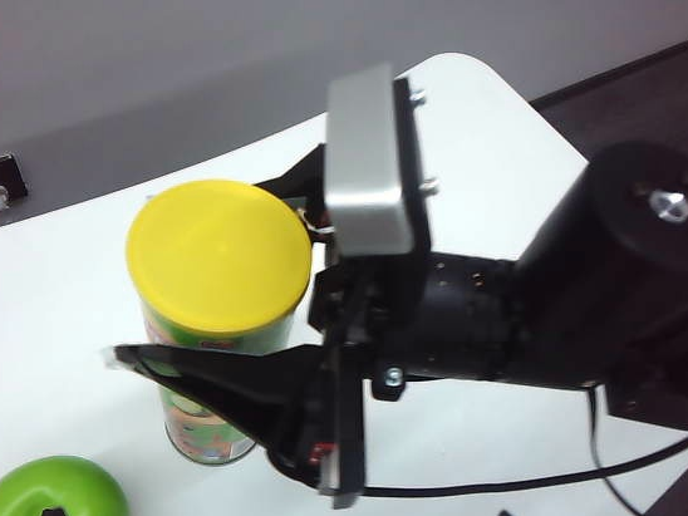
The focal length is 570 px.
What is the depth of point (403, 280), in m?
0.197
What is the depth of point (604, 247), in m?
0.177
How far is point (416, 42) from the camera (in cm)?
109.5
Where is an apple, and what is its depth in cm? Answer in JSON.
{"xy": [68, 482], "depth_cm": 29.9}
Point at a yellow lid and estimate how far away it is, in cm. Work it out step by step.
Location: (216, 250)
Endpoints: (127, 258), (310, 258)
Size in pixels = 310 - 127 = 183 px
Real size ≈ 6.9 cm
Distance = focal length · real size / size in pixels = 570 · 6.9 / 183 = 21.5 cm
